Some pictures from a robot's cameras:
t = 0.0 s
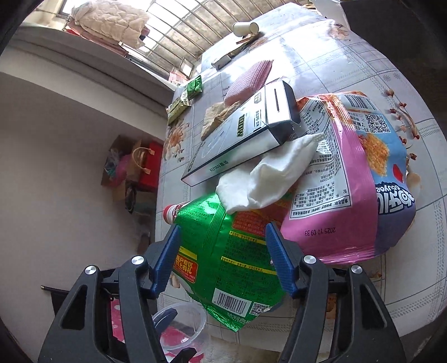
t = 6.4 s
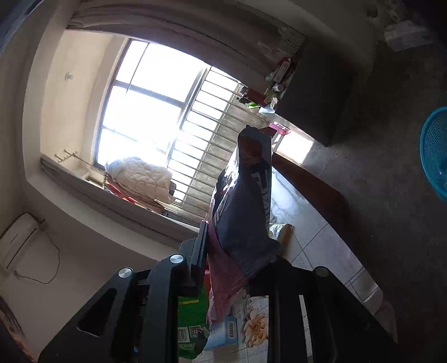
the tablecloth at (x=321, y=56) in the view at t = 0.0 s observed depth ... 0.210 m
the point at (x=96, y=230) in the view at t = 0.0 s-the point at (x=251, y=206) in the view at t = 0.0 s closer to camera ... the point at (x=251, y=206) in the view at t = 0.0 s
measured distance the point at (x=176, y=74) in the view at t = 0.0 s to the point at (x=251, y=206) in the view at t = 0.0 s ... 1.629 m
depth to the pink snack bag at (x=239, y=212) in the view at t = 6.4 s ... 0.083 m
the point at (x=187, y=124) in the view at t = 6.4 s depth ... 2.168 m
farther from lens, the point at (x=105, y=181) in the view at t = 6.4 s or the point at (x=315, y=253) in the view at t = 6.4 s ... the point at (x=105, y=181) in the view at t = 6.4 s
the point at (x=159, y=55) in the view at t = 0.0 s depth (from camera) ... 1.641 m
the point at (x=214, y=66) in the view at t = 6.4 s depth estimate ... 0.971 m
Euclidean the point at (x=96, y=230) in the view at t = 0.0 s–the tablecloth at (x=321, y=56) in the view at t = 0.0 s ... 1.677 m
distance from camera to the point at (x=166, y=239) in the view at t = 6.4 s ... 1.497 m
